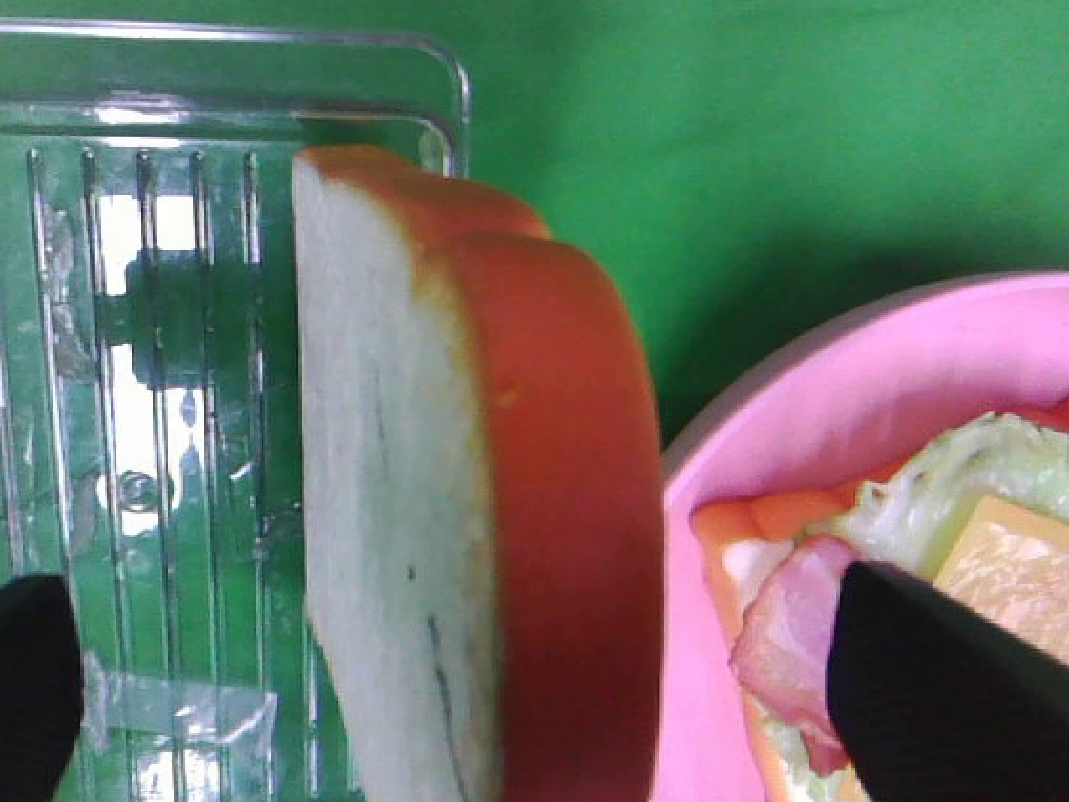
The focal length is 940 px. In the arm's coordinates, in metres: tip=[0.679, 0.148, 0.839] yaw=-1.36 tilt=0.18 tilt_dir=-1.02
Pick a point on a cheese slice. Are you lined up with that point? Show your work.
Cheese slice: pixel (1006, 564)
Going straight down, the gripper lands at: (453, 635)
Gap right in the image ≈ 0.145 m
Gap up in the image ≈ -0.037 m (as if seen from straight overhead; perspective puts the point's pixel above the landing spot)
Image right, in the arm's axes = (cos(yaw), sin(yaw)) = (cos(-1.36), sin(-1.36)) = (0.209, -0.978)
Image up, in the arm's axes = (-sin(yaw), cos(yaw)) = (0.978, 0.209)
Move = gap right × image right + gap up × image up = 0.145 × (0.209, -0.978) + (-0.037) × (0.978, 0.209) = (-0.006, -0.150) m
Goal = tip + move = (0.679, 0.148) + (-0.006, -0.150) = (0.673, -0.002) m
Length of the move = √((-0.006)² + (-0.150)²) = 0.150 m
Lined up (within 0.02 m)? 0.150 ≥ 0.02, so no
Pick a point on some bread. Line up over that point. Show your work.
Bread: pixel (482, 449)
Going straight down, the gripper lands at: (453, 635)
Gap right in the image ≈ -0.002 m
Gap up in the image ≈ 0.033 m
Image right, in the arm's axes = (cos(yaw), sin(yaw)) = (cos(-1.36), sin(-1.36)) = (0.209, -0.978)
Image up, in the arm's axes = (-sin(yaw), cos(yaw)) = (0.978, 0.209)
Move = gap right × image right + gap up × image up = -0.002 × (0.209, -0.978) + 0.033 × (0.978, 0.209) = (0.032, 0.009) m
Goal = tip + move = (0.679, 0.148) + (0.032, 0.009) = (0.711, 0.157) m
Length of the move = √(0.032² + 0.009²) = 0.033 m
Lined up already (within 0.02 m)? 0.033 ≥ 0.02, so no
